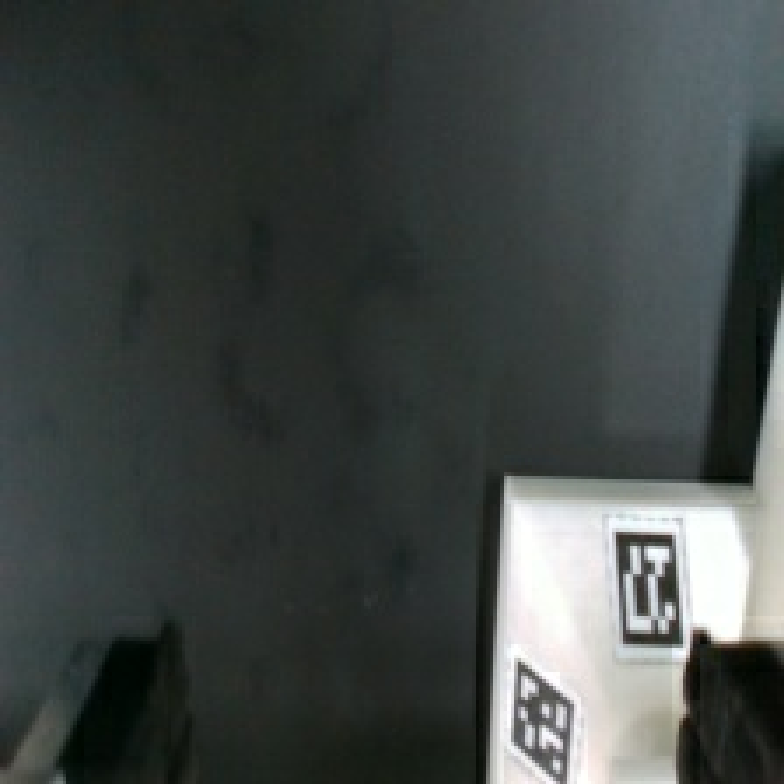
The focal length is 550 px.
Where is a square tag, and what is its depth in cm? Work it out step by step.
Location: (645, 558)
Opposite edges: (610, 590), (683, 585)
Apparent size = sqrt((683 - 610)**2 + (590 - 585)**2) = 73 px
Physical size ~ 2.4 cm
Distance from the camera = focal length * physical size / apparent size = 550 * 2.4 / 73 = 18.1 cm
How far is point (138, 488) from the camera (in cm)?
18.4
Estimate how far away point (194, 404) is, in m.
0.179
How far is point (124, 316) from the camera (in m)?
0.172
